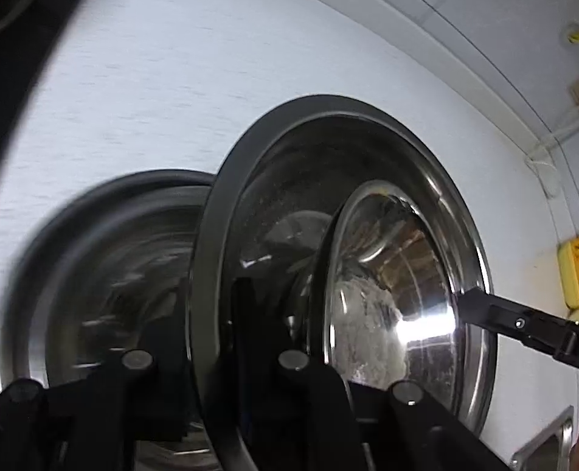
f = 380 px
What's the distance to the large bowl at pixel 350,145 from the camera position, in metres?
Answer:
About 0.157 metres.
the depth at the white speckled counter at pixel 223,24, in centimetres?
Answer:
Roughly 29.4 centimetres.
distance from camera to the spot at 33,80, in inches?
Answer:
It's 6.7 inches away.
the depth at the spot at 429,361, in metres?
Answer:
Roughly 0.187 metres.
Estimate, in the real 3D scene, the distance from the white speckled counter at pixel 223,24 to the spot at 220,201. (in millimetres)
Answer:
Best guess: 264 millimetres.
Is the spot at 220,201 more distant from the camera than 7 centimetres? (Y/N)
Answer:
Y.
